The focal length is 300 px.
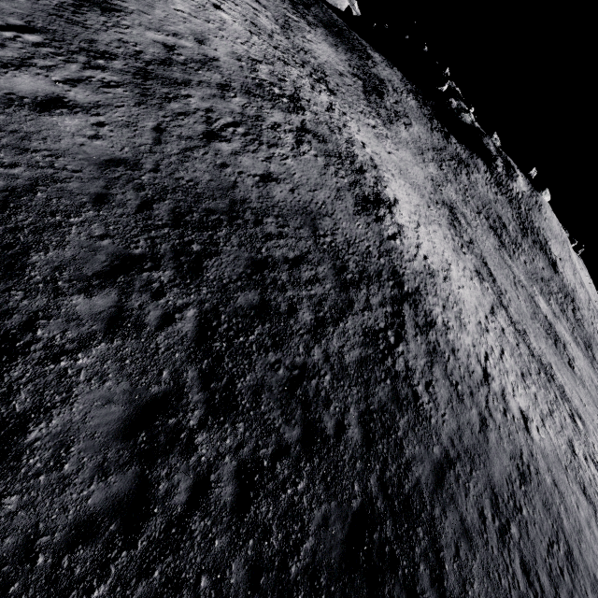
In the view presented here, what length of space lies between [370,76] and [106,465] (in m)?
66.5

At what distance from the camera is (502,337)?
22016mm

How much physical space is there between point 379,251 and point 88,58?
1523cm

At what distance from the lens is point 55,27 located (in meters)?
11.5

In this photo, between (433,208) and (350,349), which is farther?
(433,208)

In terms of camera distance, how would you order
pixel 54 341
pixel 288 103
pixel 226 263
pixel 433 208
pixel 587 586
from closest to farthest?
pixel 54 341
pixel 226 263
pixel 587 586
pixel 288 103
pixel 433 208

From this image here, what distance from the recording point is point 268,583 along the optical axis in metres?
6.06

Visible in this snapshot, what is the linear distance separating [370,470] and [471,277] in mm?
23665

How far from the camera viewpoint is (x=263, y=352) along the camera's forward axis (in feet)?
29.6

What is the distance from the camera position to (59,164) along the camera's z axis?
884 cm

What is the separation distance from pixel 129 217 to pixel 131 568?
27.9 feet

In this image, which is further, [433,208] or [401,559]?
[433,208]

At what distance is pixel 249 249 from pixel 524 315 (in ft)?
117

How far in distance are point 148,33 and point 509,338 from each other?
3013cm

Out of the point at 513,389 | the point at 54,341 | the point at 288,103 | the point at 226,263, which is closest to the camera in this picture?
the point at 54,341

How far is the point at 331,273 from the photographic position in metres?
12.9

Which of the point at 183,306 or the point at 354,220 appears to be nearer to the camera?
the point at 183,306

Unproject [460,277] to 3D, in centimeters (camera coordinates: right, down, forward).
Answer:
(1295, -176, 2403)

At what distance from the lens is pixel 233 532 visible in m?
6.25

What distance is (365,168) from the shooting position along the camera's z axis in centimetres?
2370

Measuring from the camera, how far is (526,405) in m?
17.2

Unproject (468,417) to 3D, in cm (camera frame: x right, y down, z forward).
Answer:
(715, 498, 1261)

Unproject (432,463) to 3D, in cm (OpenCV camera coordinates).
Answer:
(442, 547, 992)
